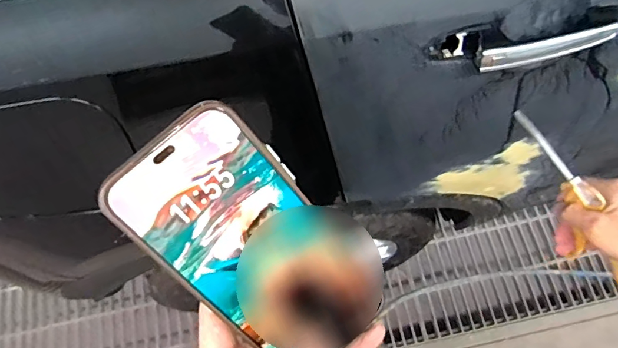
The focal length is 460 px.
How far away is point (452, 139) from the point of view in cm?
60.4

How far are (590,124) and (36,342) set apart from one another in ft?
5.210

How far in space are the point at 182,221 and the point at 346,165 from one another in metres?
0.386

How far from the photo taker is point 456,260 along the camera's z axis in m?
1.453

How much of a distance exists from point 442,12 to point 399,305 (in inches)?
42.40

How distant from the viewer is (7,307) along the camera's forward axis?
1.475 m

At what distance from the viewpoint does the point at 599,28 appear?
0.494 metres

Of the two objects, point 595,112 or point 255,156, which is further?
point 595,112

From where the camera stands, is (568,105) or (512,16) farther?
(568,105)

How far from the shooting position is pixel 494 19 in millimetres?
494

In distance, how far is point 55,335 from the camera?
1448mm

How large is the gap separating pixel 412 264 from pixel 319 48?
110.2 cm

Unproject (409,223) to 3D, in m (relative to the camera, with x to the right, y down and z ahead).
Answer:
(0.212, 0.104, 0.950)

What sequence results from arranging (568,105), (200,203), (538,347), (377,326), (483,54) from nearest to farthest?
(200,203), (377,326), (483,54), (568,105), (538,347)

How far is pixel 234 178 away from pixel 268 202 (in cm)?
2.3

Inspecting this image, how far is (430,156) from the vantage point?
614 mm

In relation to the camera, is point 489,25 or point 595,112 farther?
point 595,112

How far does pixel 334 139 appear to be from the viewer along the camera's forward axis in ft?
1.868

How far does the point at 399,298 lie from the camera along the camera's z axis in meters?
1.404

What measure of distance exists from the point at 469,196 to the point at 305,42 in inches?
17.23

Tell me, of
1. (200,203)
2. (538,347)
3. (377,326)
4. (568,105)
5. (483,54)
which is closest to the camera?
(200,203)

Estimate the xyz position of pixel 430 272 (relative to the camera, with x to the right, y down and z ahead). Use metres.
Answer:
(0.389, 0.315, 1.446)

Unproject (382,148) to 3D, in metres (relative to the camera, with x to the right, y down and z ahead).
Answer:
(0.096, -0.034, 0.591)
